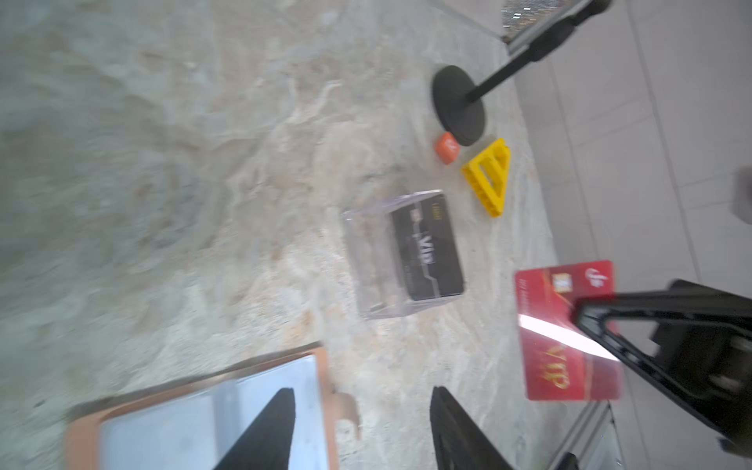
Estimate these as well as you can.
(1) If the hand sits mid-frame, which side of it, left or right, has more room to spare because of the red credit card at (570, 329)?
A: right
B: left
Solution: B
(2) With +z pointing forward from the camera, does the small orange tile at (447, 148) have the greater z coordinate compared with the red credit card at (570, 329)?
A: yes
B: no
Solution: A
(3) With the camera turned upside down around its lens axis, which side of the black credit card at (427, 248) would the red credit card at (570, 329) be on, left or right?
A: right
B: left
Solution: B
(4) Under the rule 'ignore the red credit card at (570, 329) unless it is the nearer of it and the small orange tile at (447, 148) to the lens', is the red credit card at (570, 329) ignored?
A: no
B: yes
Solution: A
